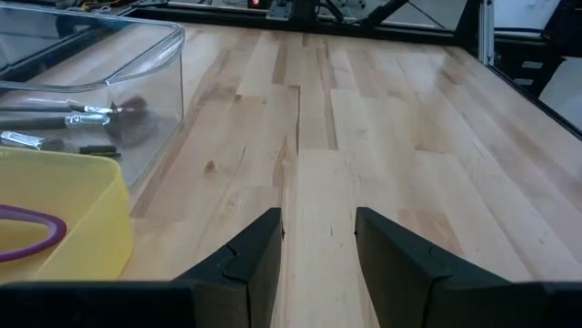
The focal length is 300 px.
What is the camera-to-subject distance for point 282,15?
0.663 metres

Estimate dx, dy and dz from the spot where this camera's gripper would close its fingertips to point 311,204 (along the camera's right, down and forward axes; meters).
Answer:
(0.005, 0.013, 0.145)

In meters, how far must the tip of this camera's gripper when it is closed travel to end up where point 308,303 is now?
0.104

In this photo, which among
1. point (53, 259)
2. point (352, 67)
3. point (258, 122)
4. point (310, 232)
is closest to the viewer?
point (53, 259)

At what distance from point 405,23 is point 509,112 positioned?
0.406m

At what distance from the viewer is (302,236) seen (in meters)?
0.228

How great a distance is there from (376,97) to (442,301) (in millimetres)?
406

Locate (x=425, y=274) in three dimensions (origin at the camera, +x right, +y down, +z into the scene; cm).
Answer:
(2.8, 2.3, 6.1)

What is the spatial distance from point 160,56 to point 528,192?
1.196 feet

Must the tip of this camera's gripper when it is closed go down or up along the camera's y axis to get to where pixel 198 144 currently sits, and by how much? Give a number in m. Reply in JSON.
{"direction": "up", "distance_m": 0.043}

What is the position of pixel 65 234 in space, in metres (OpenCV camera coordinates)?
(-0.163, 0.048, 0.208)

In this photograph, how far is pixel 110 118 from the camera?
30.5 cm

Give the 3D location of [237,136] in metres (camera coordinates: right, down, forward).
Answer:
(-0.062, -0.034, 0.326)

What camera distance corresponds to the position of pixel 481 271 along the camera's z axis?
0.204ft

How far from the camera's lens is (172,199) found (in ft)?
0.809

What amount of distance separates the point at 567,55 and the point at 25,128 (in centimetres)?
99.3

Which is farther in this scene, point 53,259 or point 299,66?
point 299,66

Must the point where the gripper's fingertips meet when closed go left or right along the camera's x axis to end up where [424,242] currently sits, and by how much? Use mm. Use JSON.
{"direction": "right", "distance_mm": 24}

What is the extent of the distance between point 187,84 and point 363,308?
36.5 cm

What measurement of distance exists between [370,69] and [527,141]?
0.257m

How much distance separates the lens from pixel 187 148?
302mm

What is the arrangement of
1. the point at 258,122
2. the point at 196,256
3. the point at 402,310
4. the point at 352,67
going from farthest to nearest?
the point at 352,67 → the point at 258,122 → the point at 196,256 → the point at 402,310

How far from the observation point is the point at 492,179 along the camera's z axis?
30.0 cm

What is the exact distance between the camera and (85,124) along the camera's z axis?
0.309 m

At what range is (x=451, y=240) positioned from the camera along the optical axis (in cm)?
23.5

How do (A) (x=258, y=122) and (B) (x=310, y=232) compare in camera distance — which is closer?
(B) (x=310, y=232)
